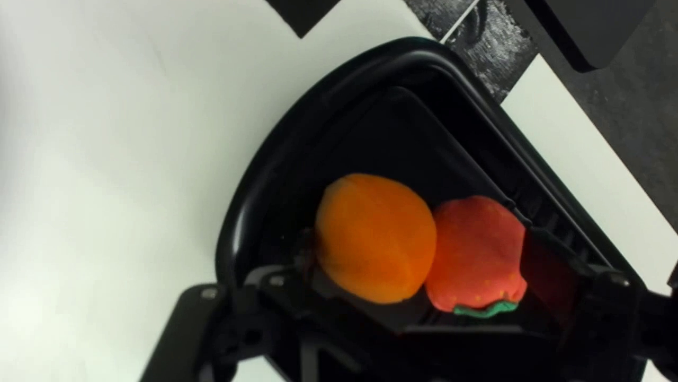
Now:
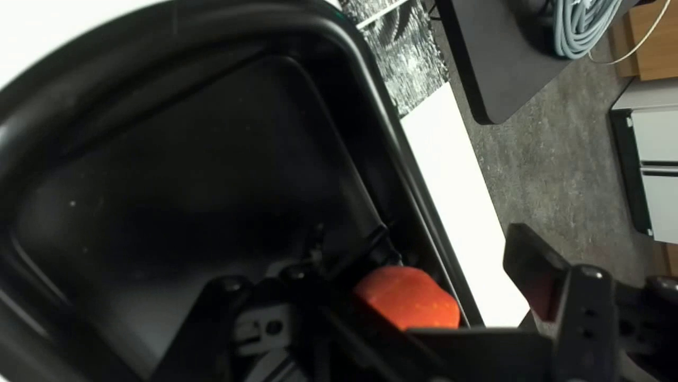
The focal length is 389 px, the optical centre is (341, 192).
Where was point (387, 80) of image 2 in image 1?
[483, 76]
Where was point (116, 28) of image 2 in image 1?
[290, 117]
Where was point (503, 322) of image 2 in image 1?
[655, 265]
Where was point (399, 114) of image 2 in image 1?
[499, 99]
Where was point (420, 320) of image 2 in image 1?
hidden
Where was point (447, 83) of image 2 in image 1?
[537, 54]
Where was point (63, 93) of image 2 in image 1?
[273, 170]
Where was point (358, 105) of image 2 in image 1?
[463, 108]
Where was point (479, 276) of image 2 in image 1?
[616, 225]
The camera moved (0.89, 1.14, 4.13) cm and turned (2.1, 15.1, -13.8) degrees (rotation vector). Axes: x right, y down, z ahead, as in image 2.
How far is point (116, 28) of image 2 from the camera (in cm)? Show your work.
Match in image 1: (290, 117)
Lens distortion: small
With the camera's turn undone = (290, 117) rotated by (-2.1, -15.1, 13.8) degrees = (201, 104)
Disparity in x = 201 - 116 = 85 px
Pixels from centre = 201 - 341 = -140 px
Depth = (focal length * move right - pixels from centre * move ahead) / disparity = (389 * 0.89 - (-140) * 4.13) / 85 = (346.21 - (-578.2)) / 85 = 924.41 / 85 = 10.9 cm
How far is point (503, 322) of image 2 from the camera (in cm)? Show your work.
Match in image 1: (655, 265)
Lens distortion: small
With the camera's turn undone = (655, 265) rotated by (-2.1, -15.1, 13.8) degrees = (493, 320)
Disparity in x = 493 - 503 = -10 px
Pixels from centre = 493 - 341 = 152 px
Depth = (focal length * move right - pixels from centre * move ahead) / disparity = (389 * 0.89 - 152 * 4.13) / (-10) = (346.21 - 627.76) / (-10) = -281.55 / (-10) = 28.2 cm
